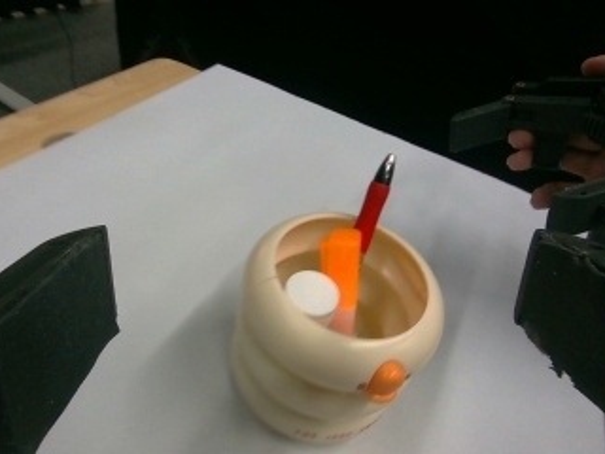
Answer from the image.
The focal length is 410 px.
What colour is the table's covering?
The table's covering is white.
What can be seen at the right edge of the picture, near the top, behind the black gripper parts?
A person's hand
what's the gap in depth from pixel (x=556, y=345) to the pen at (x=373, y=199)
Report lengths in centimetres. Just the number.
13.7
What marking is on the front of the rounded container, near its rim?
It has a little face with an orange beak.
